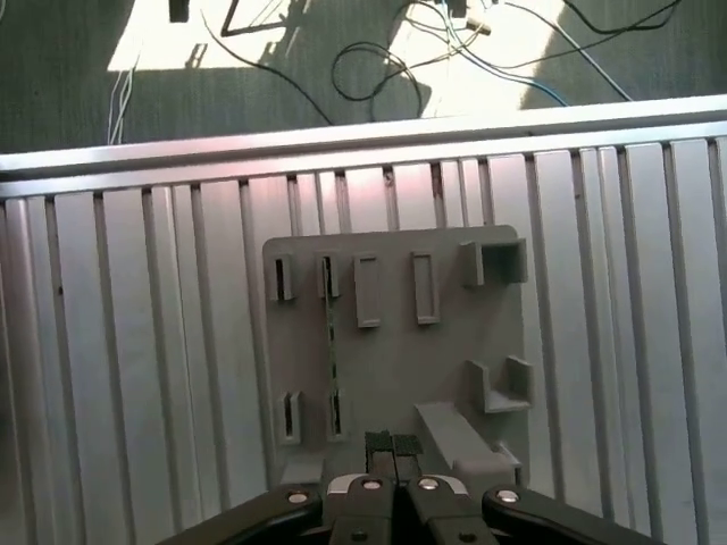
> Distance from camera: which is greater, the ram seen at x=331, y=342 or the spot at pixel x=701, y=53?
The spot at pixel x=701, y=53
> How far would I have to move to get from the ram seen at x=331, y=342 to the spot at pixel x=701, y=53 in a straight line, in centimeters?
About 147.1 cm
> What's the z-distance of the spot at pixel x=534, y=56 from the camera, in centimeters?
About 122.5 cm
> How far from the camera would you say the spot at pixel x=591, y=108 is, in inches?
About 14.7 in
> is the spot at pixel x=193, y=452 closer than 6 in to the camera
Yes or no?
No
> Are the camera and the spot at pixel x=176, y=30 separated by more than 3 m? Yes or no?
No
